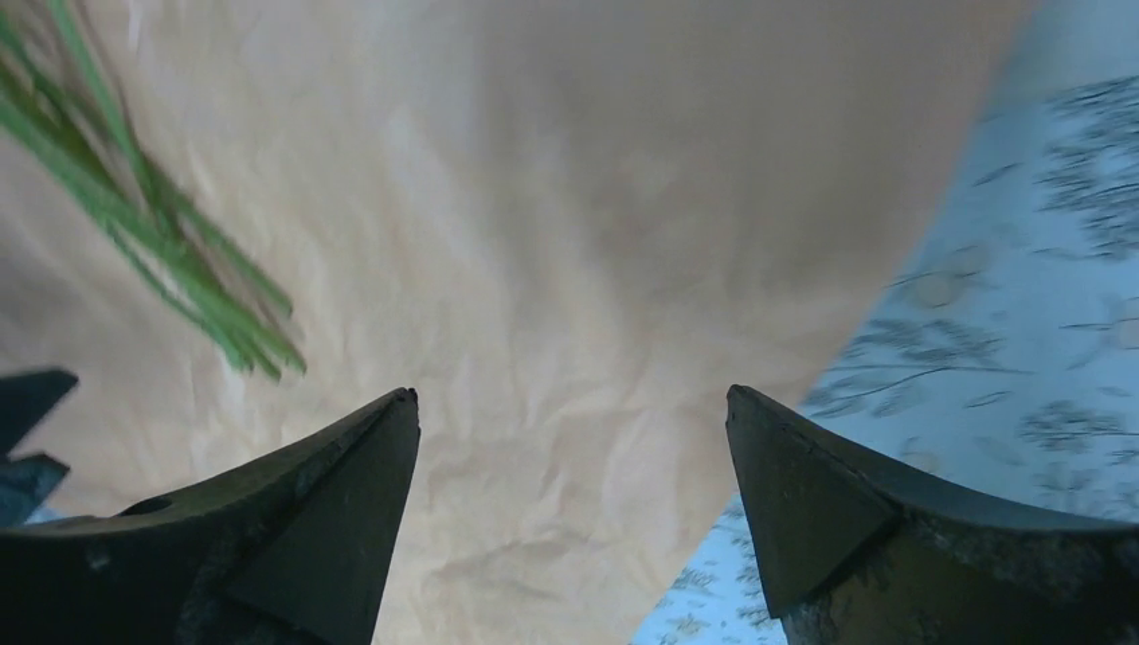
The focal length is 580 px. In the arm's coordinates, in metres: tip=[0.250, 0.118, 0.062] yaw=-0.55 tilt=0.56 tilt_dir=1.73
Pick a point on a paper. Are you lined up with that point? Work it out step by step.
Paper: pixel (579, 202)
Going straight down, the gripper lands at: (633, 317)
Gap right in the picture ≈ -0.020 m
Gap up in the picture ≈ 0.036 m
Picture right, in the arm's axes = (cos(yaw), sin(yaw)) = (cos(-0.55), sin(-0.55)) = (0.853, -0.523)
Picture up, in the arm's axes = (-sin(yaw), cos(yaw)) = (0.523, 0.853)
Move = gap right · picture right + gap up · picture up = -0.020 · (0.853, -0.523) + 0.036 · (0.523, 0.853) = (0.002, 0.041) m
Goal = tip + move = (0.250, 0.118) + (0.002, 0.041) = (0.252, 0.159) m
Length of the move = √(0.002² + 0.041²) = 0.041 m
Lined up (within 0.02 m)? 0.041 ≥ 0.02, so no
